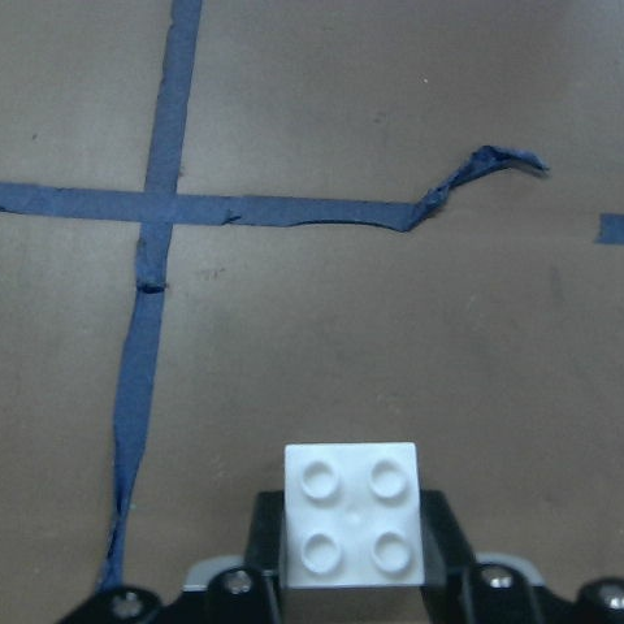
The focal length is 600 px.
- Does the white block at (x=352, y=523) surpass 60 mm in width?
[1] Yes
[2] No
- 2
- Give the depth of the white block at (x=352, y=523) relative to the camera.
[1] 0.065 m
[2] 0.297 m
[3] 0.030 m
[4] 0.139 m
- 4
